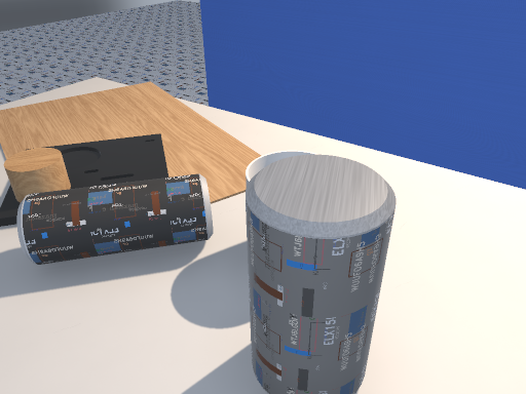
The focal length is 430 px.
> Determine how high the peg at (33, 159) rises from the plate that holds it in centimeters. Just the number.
3.3
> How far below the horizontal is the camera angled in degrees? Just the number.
32
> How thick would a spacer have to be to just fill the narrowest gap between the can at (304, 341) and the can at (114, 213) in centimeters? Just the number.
8.6
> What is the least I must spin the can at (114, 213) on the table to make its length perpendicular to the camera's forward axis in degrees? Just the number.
13
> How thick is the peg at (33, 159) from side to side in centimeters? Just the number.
4.7
